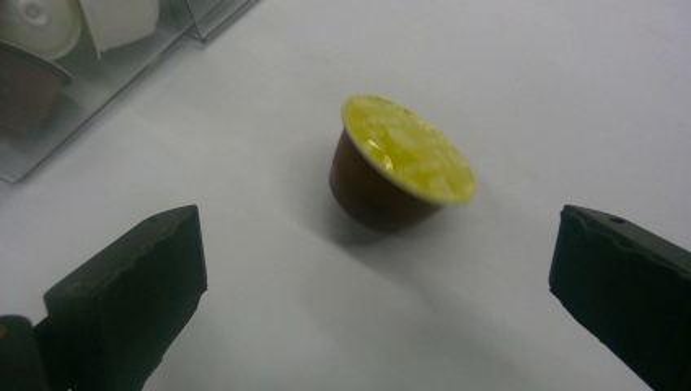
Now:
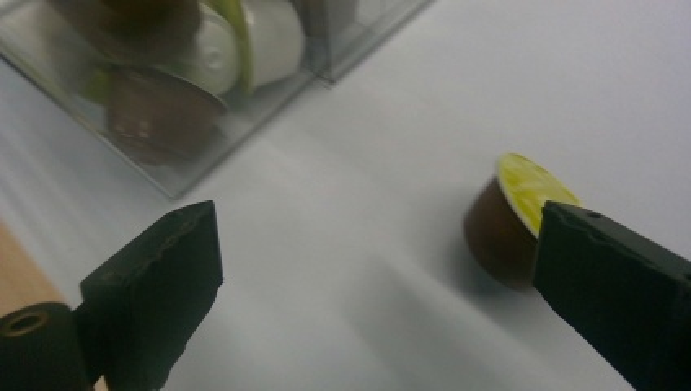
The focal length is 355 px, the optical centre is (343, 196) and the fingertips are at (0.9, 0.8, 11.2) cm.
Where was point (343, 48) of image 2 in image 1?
[213, 3]
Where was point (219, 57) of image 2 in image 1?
[41, 11]
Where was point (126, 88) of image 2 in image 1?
out of view
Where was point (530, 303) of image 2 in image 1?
[403, 243]
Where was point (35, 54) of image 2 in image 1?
out of view
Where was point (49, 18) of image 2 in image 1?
out of view
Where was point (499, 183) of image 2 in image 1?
[347, 131]
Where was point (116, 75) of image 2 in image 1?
out of view
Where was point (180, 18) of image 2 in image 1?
out of view
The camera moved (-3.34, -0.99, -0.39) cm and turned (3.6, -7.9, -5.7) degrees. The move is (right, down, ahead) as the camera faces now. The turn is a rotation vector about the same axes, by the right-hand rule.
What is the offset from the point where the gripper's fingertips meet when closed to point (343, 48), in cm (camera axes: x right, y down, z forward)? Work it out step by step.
In image 1: (213, 3)
Lens distortion: small
Without the rotation = (213, 3) rotated by (-3.6, 7.9, 5.7) degrees = (286, 28)
Shift in x = 286 − 343 = -57 px
Pixels from centre = 286 − 343 = -57 px
Depth = (focal length × move right − pixels from centre × move ahead) ÷ shift = (355 × (-3.34) − (-57) × (-0.39)) ÷ (-57) = (-1185.7 − 22.23) ÷ (-57) = -1207.93 ÷ (-57) = 21.2 cm
Right of the camera = (x − centre x) × depth ÷ focal length = (343 − 343) × 21.2 ÷ 355 = 0.0 cm
Down from the camera = (y − centre y) × depth ÷ focal length = (48 − 196) × 21.2 ÷ 355 = -8.8 cm
From the fingertips = (right, down, depth) − fingertips = (0.0, -8.8, 21.2) − (0.9, 0.8, 11.2) = (-0.9, -9.6, 10.0) cm
Would the fingertips close on that exact spot? no
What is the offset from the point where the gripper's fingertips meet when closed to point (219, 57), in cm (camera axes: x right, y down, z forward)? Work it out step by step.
In image 1: (41, 11)
Lens distortion: small
Without the rotation = (41, 11) rotated by (-3.6, 7.9, 5.7) degrees = (140, 31)
Shift in x = 140 − 219 = -79 px
Pixels from centre = 140 − 343 = -203 px
Depth = (focal length × move right − pixels from centre × move ahead) ÷ shift = (355 × (-3.34) − (-203) × (-0.39)) ÷ (-79) = (-1185.7 − 79.17) ÷ (-79) = -1264.87 ÷ (-79) = 16.0 cm
Right of the camera = (x − centre x) × depth ÷ focal length = (219 − 343) × 16.0 ÷ 355 = -5.6 cm
Down from the camera = (y − centre y) × depth ÷ focal length = (57 − 196) × 16.0 ÷ 355 = -6.3 cm
From the fingertips = (right, down, depth) − fingertips = (-5.6, -6.3, 16.0) − (0.9, 0.8, 11.2) = (-6.5, -7.1, 4.8) cm
Would the fingertips close on that exact spot? no
